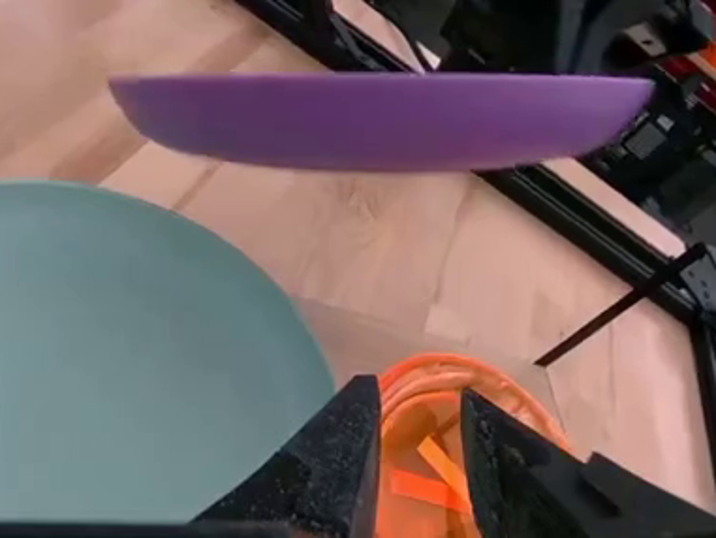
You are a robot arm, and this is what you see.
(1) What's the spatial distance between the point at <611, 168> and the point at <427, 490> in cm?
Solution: The Euclidean distance from the point at <611, 168> to the point at <427, 490> measures 254.0 cm.
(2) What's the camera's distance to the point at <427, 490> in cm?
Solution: Relative to the camera, the point at <427, 490> sits at a depth of 29.4 cm.
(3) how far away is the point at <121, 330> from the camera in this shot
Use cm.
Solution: The photo places the point at <121, 330> at a depth of 24.0 cm.
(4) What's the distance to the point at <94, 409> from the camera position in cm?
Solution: The camera sees the point at <94, 409> at a depth of 21.9 cm.
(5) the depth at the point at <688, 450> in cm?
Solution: The camera is separated from the point at <688, 450> by 51.4 cm.
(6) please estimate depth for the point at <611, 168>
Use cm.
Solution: From where the picture was taken, the point at <611, 168> is about 256.1 cm away.
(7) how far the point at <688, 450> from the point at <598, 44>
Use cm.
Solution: The actual distance between the point at <688, 450> and the point at <598, 44> is close to 37.9 cm.
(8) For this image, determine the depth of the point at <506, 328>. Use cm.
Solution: The distance from the camera to the point at <506, 328> is 48.1 cm.
